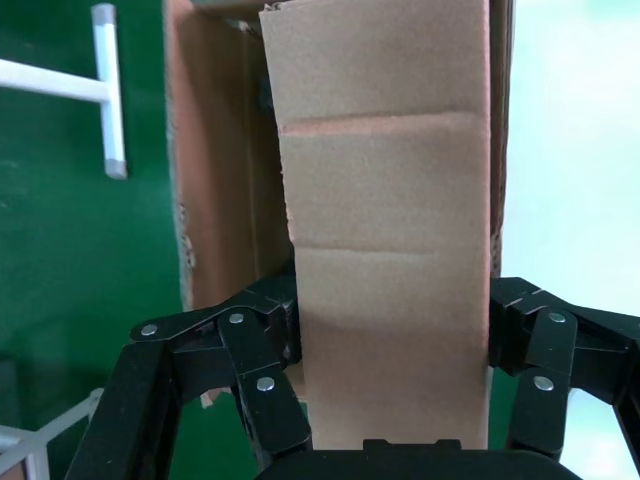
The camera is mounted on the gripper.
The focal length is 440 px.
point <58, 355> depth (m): 1.74
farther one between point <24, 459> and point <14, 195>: point <14, 195>
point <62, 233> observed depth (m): 1.57
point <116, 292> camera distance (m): 1.57
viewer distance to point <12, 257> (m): 1.68
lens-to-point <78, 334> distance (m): 1.68
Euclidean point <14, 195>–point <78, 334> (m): 0.54
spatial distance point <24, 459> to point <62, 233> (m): 0.72
